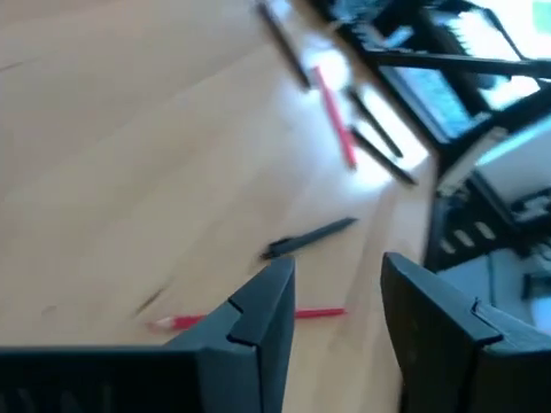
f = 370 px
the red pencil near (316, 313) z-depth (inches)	12
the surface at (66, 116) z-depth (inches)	10
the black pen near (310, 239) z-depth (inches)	14
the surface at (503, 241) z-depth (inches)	27
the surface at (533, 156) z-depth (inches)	100
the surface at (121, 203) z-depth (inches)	10
